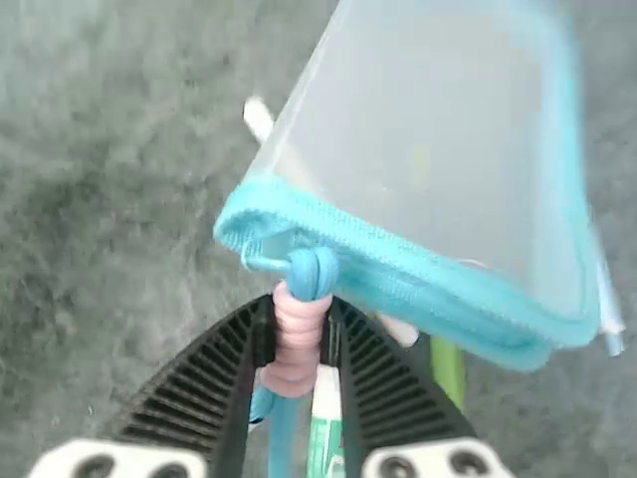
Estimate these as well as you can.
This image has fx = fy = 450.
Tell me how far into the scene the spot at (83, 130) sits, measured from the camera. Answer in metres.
0.223
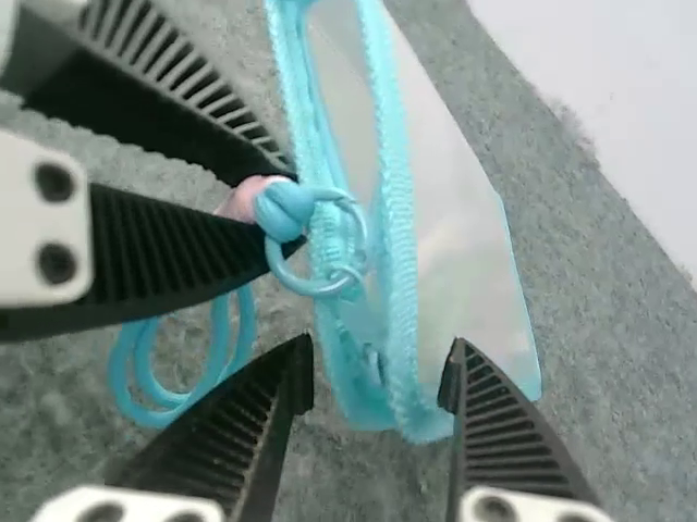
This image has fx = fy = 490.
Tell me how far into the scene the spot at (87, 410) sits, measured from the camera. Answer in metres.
0.184
